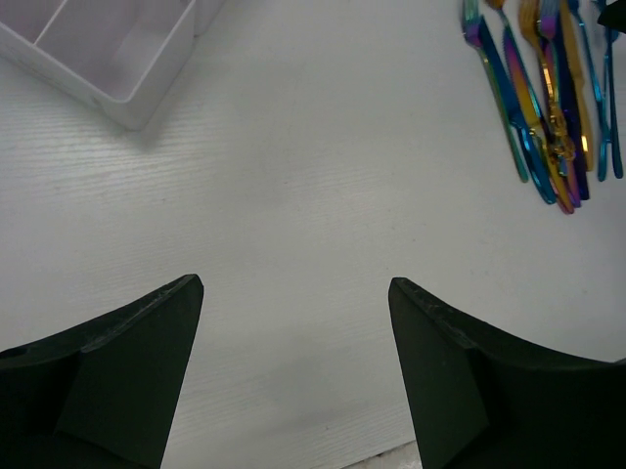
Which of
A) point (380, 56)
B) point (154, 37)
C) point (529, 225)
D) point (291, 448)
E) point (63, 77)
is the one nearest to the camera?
point (63, 77)

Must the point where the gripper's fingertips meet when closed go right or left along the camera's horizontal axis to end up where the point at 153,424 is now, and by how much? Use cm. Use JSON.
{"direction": "left", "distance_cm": 3.8}

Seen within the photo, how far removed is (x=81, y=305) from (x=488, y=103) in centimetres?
42.3

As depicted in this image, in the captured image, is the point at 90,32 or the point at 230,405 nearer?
the point at 90,32

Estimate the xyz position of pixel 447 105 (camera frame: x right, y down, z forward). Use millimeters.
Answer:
(139, -136, 382)

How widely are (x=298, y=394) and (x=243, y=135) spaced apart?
23.0cm

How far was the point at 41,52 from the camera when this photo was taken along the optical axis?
20.2cm

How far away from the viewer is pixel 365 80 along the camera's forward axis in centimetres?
35.7

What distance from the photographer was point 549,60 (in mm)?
415

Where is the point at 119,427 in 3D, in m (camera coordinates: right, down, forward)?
(-0.044, 0.043, 0.087)

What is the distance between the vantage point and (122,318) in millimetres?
98

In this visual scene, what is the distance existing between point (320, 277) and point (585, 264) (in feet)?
1.048

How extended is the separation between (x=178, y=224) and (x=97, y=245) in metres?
0.062

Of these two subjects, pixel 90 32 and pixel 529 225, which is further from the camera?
pixel 529 225

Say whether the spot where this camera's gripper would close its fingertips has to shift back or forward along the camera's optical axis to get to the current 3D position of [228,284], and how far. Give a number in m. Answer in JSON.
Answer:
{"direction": "forward", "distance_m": 0.171}

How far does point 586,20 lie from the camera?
0.434 metres

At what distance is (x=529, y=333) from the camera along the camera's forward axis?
0.410 metres

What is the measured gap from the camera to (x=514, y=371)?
0.061 m

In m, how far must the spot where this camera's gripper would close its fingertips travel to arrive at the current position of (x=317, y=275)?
0.194

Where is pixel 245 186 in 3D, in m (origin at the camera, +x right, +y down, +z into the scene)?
(-0.054, -0.046, 0.325)

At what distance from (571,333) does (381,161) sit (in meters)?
0.297

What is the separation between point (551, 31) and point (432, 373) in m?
0.471

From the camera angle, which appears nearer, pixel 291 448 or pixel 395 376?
pixel 291 448

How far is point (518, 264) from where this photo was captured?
1.333 feet

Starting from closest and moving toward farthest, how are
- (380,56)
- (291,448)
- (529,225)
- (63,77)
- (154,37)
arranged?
1. (63,77)
2. (154,37)
3. (291,448)
4. (380,56)
5. (529,225)

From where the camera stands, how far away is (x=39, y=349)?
77 mm

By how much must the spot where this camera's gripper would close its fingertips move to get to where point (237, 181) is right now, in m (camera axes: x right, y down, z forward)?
(-0.055, -0.067, 0.173)
